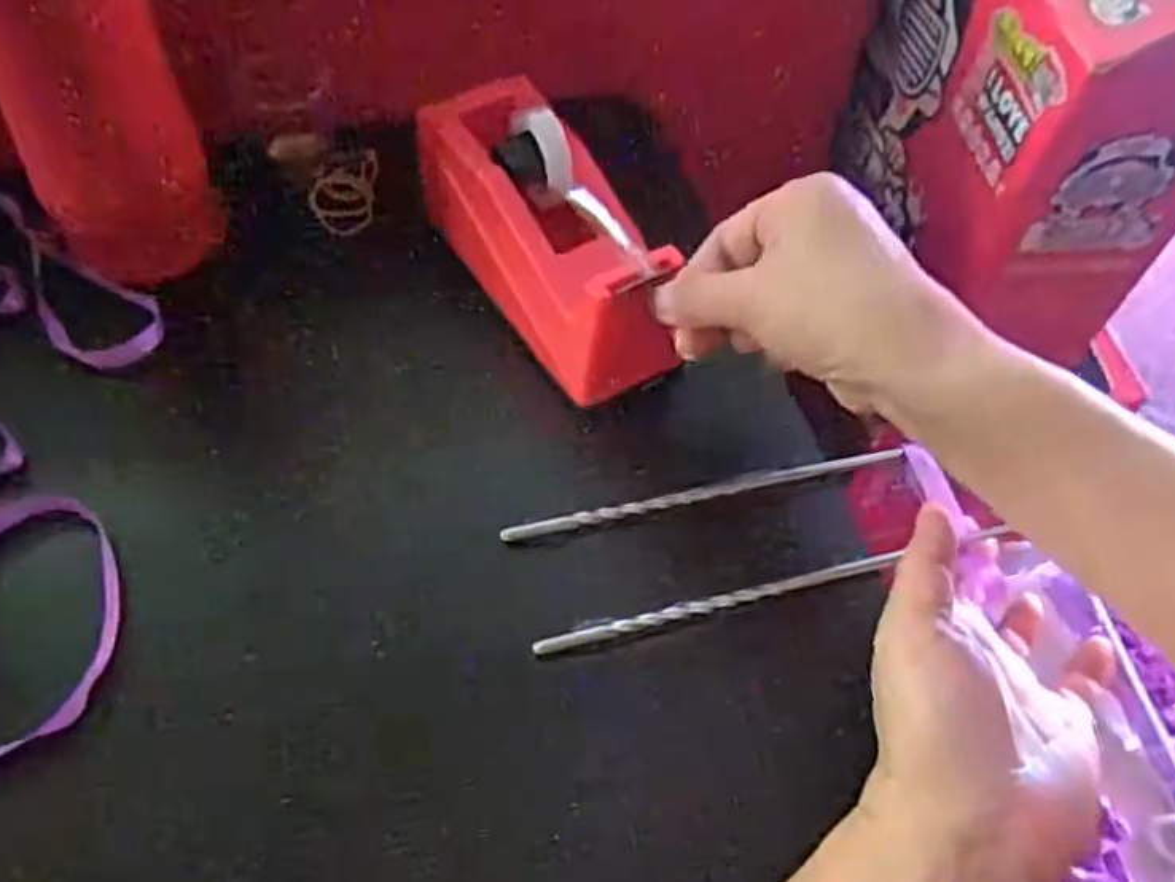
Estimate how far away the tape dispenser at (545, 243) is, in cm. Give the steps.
Edges: (449, 97), (661, 374)
Actual size ≈ 15.6 cm
Size in pixels = √((661 - 449)² + (374 - 97)²) = 349 px
Focal length ≈ 960 px
Distance = focal length · actual size / size in pixels = 960 · 15.6 / 349 = 42.9 cm
